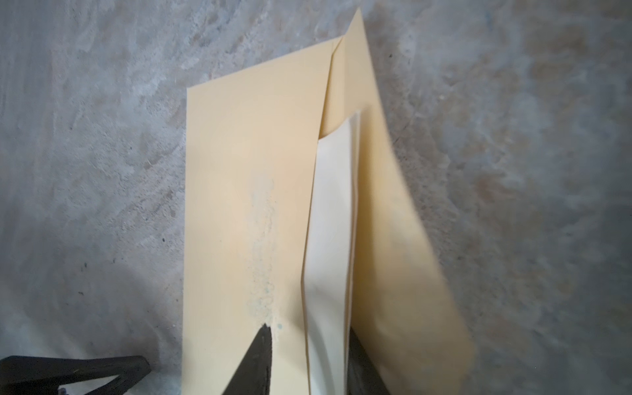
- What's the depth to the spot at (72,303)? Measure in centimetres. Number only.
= 22
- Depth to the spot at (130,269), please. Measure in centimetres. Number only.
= 18
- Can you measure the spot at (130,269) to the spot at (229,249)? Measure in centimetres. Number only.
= 11
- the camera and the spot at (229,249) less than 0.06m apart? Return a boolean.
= false
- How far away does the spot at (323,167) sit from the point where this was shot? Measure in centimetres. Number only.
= 11
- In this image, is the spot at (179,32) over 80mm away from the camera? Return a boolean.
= true
